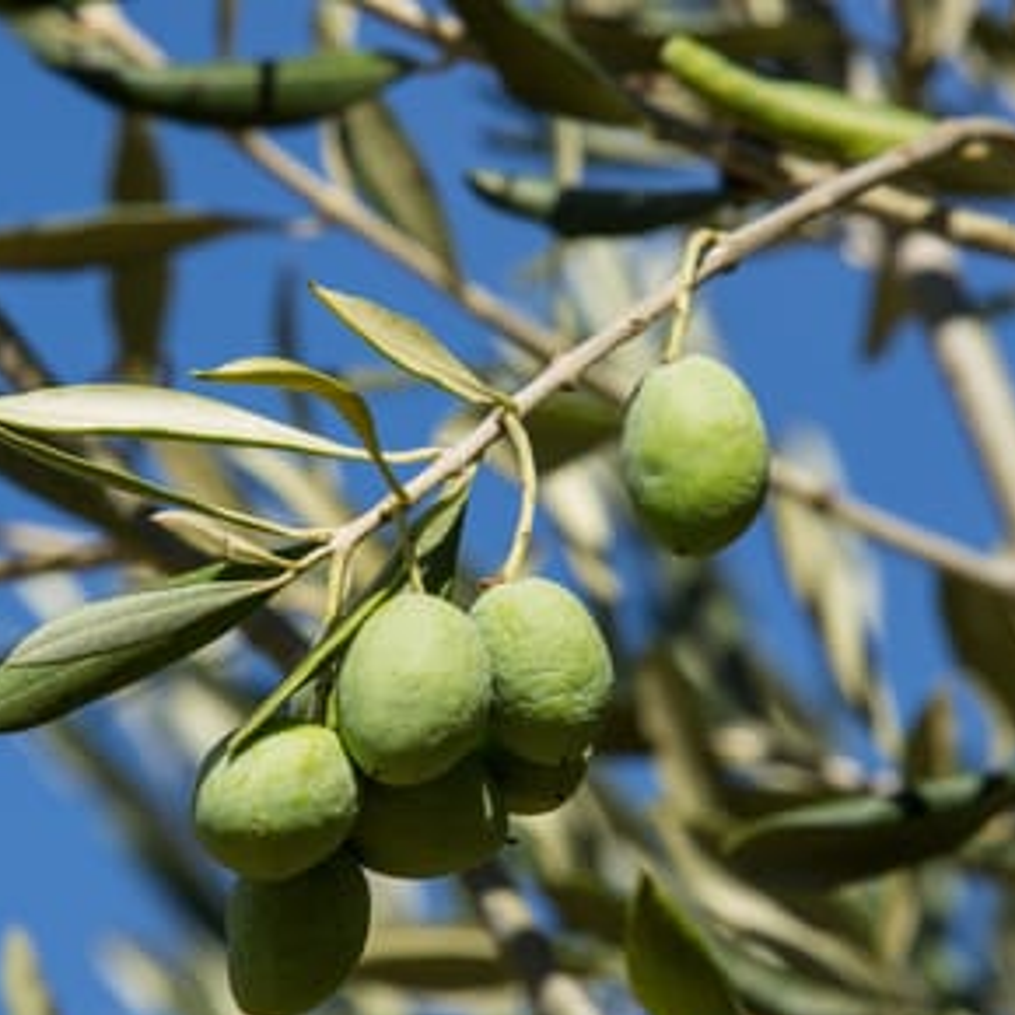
Lengthwise, the olive cluster at (397,775) comes in at around 5.4 centimeters.
The width across the green olive at (694,456) works out to 1.6 centimeters.
The camera sees the olive leaf at (106,649) at a depth of 52.7 centimeters.
